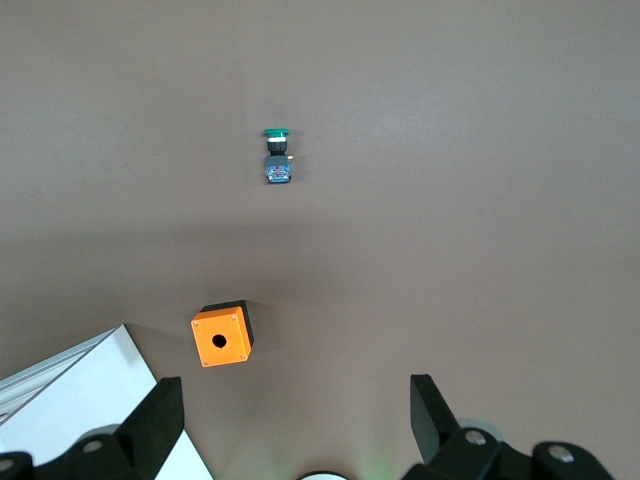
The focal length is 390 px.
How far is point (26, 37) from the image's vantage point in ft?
1.844

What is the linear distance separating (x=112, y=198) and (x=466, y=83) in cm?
56.9

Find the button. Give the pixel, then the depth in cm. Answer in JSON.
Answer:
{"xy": [276, 156], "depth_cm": 56.7}

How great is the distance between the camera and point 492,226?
606mm

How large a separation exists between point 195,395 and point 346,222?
0.404 meters

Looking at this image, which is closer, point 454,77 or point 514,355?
point 454,77

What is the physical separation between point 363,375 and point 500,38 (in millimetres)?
565

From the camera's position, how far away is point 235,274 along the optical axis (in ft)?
2.068

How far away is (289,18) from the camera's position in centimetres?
55.0

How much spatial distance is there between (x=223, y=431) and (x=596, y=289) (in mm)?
680

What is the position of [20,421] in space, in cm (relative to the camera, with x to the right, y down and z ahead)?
(-32.0, 19.1, 40.7)

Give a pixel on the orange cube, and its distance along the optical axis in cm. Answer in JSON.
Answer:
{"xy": [220, 337], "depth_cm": 59.7}

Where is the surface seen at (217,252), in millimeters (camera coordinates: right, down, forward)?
(-169, 18, 623)

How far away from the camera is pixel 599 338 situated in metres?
0.641

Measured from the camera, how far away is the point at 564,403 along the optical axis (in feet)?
2.188

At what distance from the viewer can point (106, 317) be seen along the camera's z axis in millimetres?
649

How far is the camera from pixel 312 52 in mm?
559

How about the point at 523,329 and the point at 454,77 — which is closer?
the point at 454,77

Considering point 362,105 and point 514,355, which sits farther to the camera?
point 514,355
